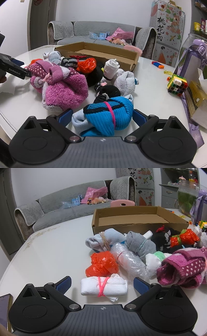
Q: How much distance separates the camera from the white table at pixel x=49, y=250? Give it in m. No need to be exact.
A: About 0.28 m from the camera.
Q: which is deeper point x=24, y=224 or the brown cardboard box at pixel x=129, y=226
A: It would be point x=24, y=224.
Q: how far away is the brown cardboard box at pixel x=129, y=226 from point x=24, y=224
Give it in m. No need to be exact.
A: That's roughly 1.29 m.
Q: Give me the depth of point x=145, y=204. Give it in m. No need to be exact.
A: Around 1.30 m.
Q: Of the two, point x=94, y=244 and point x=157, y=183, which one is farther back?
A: Point x=157, y=183, I'd say.
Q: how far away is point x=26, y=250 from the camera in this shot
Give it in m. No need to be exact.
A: About 0.31 m from the camera.
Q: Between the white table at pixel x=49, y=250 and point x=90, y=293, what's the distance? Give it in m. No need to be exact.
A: It's about 0.23 m.
